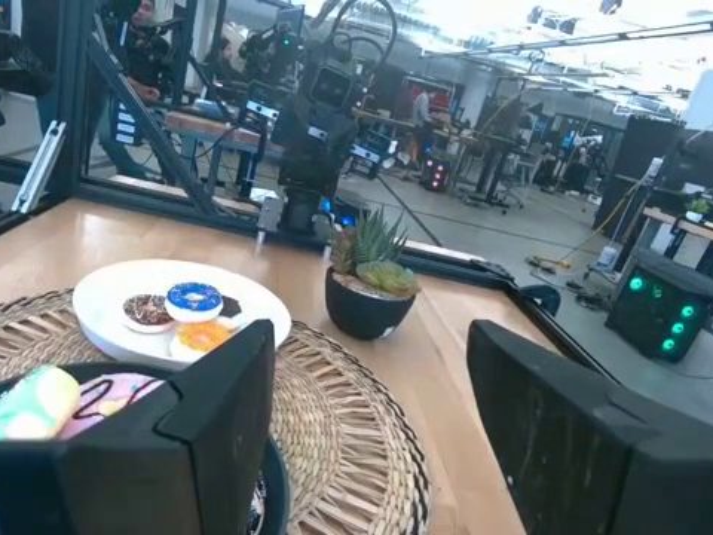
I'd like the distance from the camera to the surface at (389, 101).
506.6 centimetres

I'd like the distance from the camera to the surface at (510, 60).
491.7 centimetres

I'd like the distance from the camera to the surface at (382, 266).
53.7 centimetres

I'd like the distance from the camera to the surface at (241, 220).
75.9 centimetres

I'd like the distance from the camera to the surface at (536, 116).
501.5 centimetres

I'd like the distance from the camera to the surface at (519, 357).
8.7 centimetres

